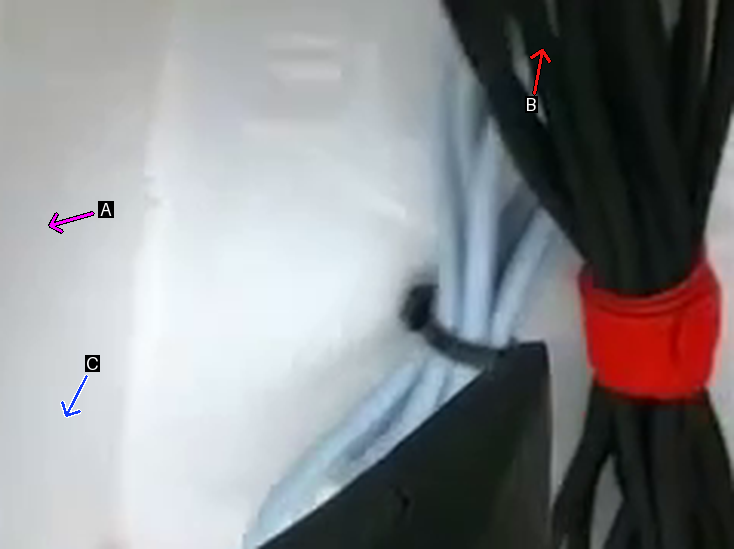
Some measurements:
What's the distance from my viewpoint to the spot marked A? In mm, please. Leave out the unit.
165
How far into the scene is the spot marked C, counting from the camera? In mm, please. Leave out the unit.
182
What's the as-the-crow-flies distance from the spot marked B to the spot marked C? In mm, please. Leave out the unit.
107
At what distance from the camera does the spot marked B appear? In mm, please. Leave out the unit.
119
